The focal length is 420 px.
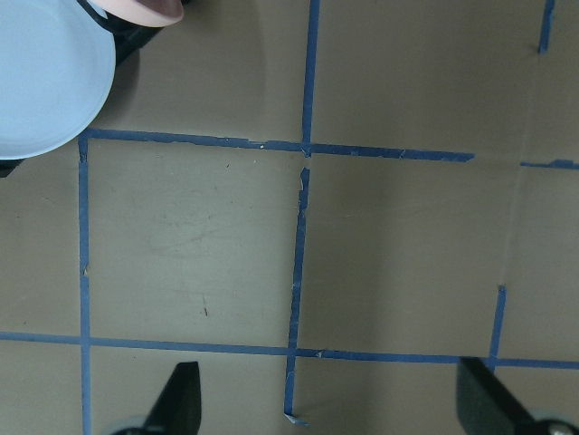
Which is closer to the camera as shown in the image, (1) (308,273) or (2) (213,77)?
(2) (213,77)

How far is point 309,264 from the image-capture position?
1.581 feet

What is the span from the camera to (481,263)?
485 mm

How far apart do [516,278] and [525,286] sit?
0.01 meters

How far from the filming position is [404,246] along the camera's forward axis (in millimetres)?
480

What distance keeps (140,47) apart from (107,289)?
269 millimetres

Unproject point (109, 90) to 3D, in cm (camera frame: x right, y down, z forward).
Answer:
(-18.2, -12.8, 41.7)

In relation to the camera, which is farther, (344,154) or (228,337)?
(228,337)

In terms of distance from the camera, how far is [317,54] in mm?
443

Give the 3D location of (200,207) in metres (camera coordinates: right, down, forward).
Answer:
(-0.102, -0.013, 0.468)

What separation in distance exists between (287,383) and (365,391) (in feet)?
0.32

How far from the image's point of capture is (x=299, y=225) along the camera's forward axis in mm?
474

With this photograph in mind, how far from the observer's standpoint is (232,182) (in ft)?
1.52

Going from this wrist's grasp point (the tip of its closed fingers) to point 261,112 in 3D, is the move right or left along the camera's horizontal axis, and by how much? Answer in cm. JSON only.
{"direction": "left", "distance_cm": 4.5}

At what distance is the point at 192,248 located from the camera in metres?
0.48

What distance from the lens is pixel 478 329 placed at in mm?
499

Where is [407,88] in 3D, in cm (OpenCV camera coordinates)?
(12.4, -14.0, 45.0)

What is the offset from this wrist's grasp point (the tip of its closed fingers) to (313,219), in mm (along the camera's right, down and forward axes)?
(12, -57, 313)

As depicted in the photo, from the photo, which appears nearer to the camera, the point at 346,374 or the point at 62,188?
the point at 62,188

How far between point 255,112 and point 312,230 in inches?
5.66

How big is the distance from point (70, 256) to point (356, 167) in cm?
33.8

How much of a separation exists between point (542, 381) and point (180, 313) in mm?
446

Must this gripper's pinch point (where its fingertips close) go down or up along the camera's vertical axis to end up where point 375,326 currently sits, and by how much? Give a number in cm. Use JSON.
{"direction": "down", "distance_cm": 6.9}

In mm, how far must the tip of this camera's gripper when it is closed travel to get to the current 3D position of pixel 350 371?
371

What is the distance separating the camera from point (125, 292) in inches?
19.02
